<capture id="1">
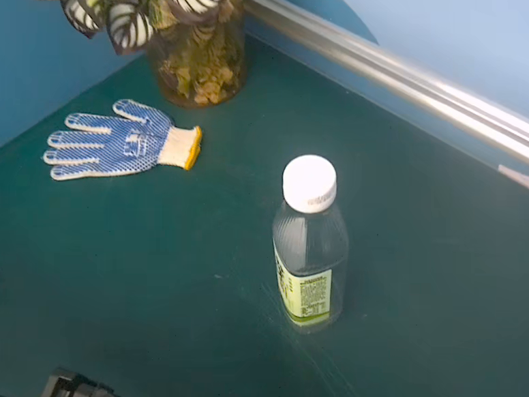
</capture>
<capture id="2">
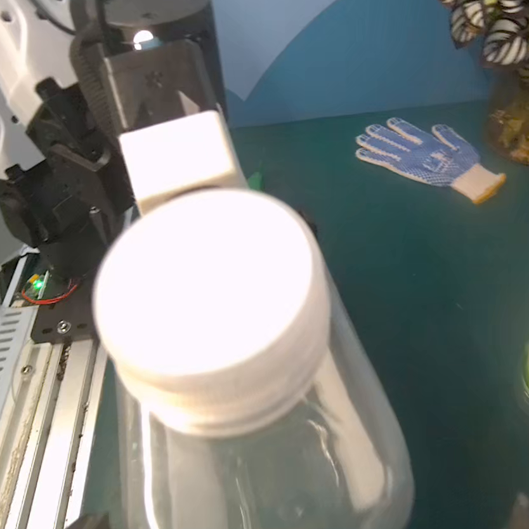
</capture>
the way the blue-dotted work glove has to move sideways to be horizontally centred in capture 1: right.
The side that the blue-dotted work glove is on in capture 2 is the right.
